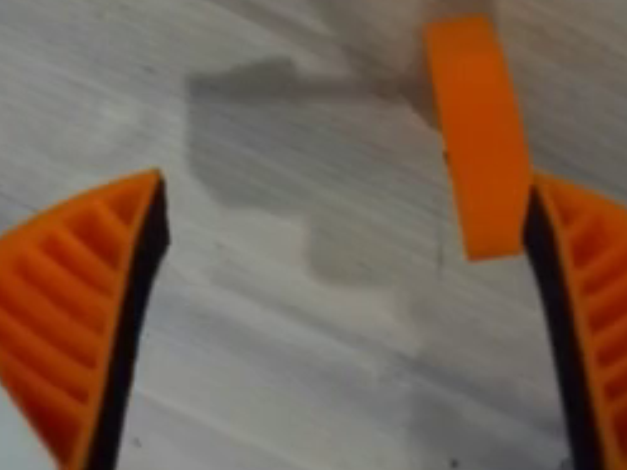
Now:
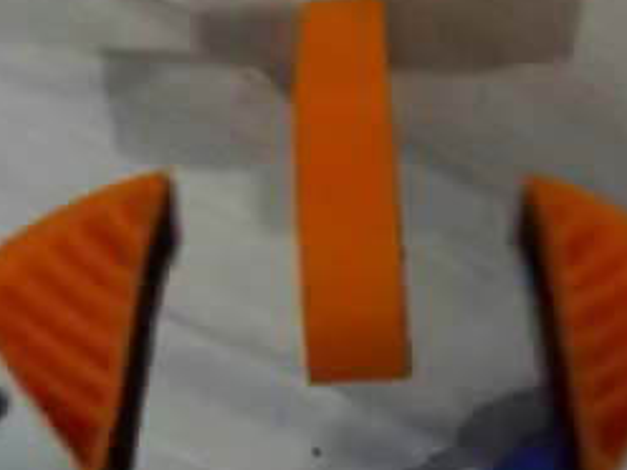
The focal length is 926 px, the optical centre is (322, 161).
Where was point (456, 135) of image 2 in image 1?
[555, 131]
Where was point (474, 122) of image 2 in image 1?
[569, 118]
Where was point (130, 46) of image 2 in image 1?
[286, 75]
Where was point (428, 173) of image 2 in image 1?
[535, 168]
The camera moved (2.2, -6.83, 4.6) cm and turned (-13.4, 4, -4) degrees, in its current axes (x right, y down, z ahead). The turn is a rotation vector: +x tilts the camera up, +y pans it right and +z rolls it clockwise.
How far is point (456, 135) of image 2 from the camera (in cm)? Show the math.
Same point in image 1: (555, 131)
Lens distortion: small
With the camera's turn undone = (555, 131) rotated by (13.4, -4, 4) degrees = (503, -75)
Parallax in y = -75 − 135 = -210 px
Pixels from centre = -75 − 161 = -236 px
Depth = (focal length × move down − pixels from centre × move ahead) / parallax = (926 × (-6.83) − (-236) × 4.6) / (-210) = (-6324.58 − (-1085.6)) / (-210) = -5238.98 / (-210) = 24.9 cm
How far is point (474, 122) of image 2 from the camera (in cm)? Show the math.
Same point in image 1: (569, 118)
Lens distortion: small
With the camera's turn undone = (569, 118) rotated by (13.4, -4, 4) degrees = (519, -87)
Parallax in y = -87 − 122 = -209 px
Pixels from centre = -87 − 161 = -248 px
Depth = (focal length × move down − pixels from centre × move ahead) / parallax = (926 × (-6.83) − (-248) × 4.6) / (-209) = (-6324.58 − (-1140.8)) / (-209) = -5183.78 / (-209) = 24.8 cm
